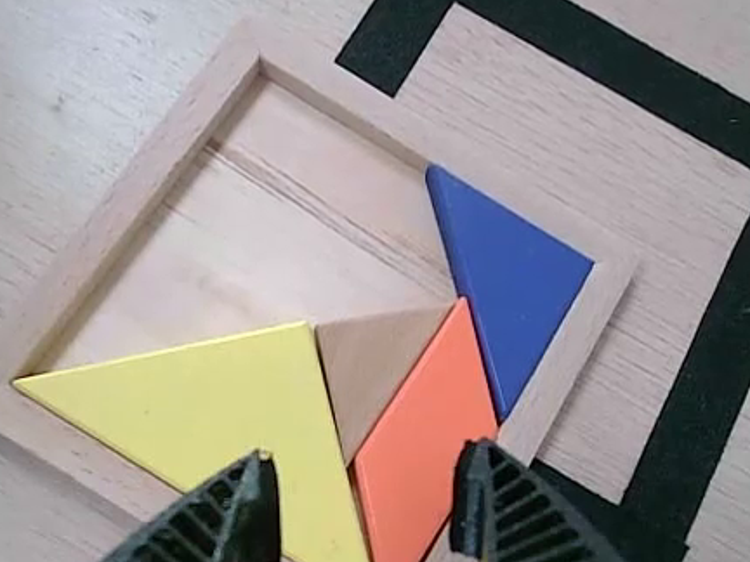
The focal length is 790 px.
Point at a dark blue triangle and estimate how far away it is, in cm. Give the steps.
Position in the image: (514, 280)
Edges: (459, 296), (583, 256)
Size in pixels = √((583 − 459)² + (296 − 256)²) = 130 px
Real size ≈ 3.4 cm
Depth = focal length × real size ÷ size in pixels = 790 × 3.4 ÷ 130 = 20.7 cm
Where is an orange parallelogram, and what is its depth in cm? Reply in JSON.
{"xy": [422, 455], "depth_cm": 18.4}
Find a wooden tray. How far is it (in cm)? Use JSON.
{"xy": [125, 228], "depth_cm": 19.0}
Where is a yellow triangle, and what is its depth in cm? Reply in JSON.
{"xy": [219, 422], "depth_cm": 18.1}
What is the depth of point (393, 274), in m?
0.20
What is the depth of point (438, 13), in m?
0.22
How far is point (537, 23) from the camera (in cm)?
22.2
